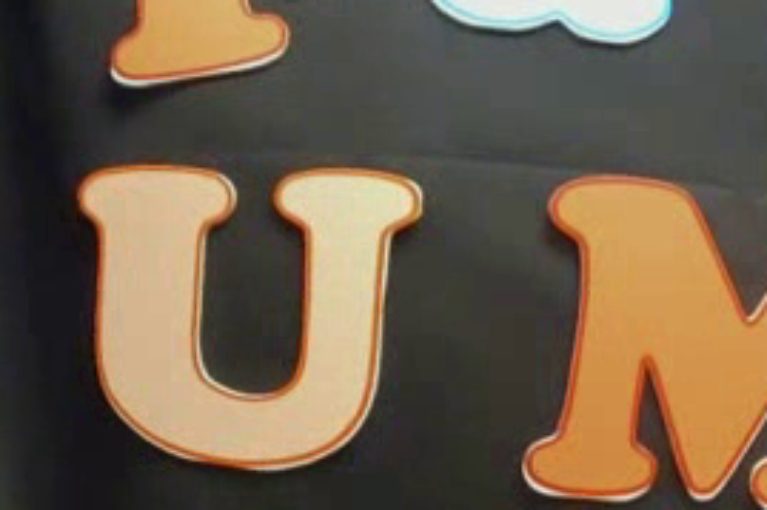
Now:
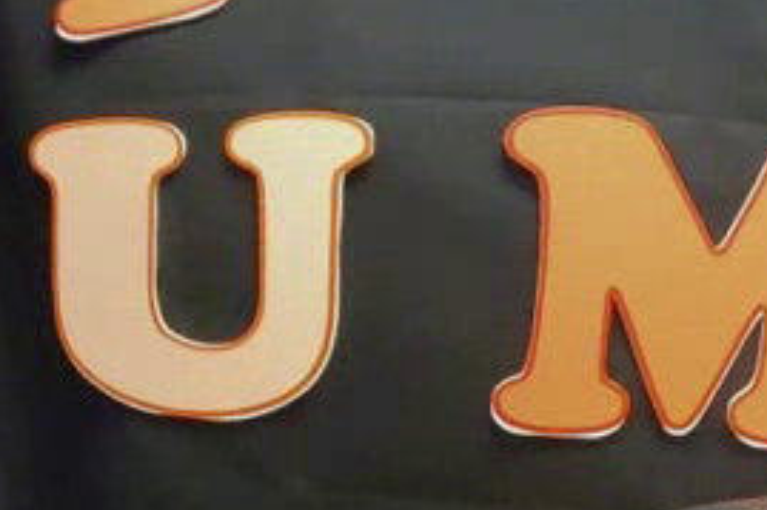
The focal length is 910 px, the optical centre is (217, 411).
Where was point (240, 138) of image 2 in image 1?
[290, 192]
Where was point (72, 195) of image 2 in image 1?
[120, 240]
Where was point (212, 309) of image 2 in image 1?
[254, 360]
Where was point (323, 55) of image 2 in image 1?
[374, 113]
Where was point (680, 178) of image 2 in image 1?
[716, 249]
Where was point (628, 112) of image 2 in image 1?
[670, 182]
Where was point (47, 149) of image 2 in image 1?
[96, 193]
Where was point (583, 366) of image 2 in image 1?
[614, 430]
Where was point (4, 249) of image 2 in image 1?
[47, 288]
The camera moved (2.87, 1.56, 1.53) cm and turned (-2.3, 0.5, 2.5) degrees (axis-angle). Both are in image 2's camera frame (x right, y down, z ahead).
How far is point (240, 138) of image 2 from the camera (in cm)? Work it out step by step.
Same point in image 1: (290, 192)
Lens distortion: too large to triangulate
Depth ≈ 79.5 cm
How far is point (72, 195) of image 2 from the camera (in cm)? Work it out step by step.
Same point in image 1: (120, 240)
Lens distortion: too large to triangulate
Depth ≈ 86.3 cm
